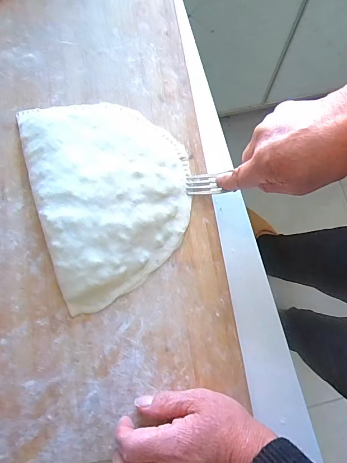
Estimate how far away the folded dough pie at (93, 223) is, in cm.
35.7
